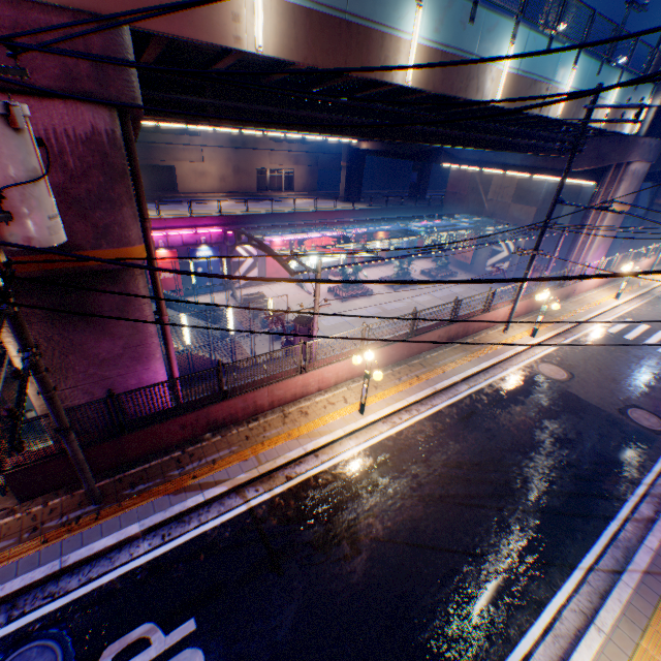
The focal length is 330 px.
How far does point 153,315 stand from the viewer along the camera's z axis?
8953 millimetres

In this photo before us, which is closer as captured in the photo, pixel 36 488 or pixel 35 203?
pixel 35 203

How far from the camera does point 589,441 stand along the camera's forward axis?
1073 centimetres

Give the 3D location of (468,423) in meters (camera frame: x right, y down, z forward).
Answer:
(4.60, 3.12, 11.02)

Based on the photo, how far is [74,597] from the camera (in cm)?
625

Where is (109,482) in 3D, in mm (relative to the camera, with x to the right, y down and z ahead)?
(-5384, 3720, 8070)

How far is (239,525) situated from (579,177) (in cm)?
3105

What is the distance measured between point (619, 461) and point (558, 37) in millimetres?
45132

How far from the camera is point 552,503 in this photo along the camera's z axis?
28.6ft

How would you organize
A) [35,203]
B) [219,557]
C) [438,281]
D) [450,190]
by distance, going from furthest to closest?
[450,190] → [219,557] → [35,203] → [438,281]

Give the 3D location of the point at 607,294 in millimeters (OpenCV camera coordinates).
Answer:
(18735, -2407, 22328)

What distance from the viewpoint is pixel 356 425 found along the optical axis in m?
10.3

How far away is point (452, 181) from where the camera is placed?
42688 mm

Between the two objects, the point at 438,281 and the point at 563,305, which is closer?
the point at 438,281

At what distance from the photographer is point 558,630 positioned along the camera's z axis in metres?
6.35

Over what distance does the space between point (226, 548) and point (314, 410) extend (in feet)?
14.8

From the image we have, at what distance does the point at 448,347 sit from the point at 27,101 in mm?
14748

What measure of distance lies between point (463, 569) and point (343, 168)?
47.0 m

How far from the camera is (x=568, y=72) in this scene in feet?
48.5

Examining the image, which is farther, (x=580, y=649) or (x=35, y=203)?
(x=580, y=649)

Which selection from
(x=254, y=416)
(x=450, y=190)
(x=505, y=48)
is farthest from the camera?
(x=450, y=190)

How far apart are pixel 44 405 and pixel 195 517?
15.8 feet

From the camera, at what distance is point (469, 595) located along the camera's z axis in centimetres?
676
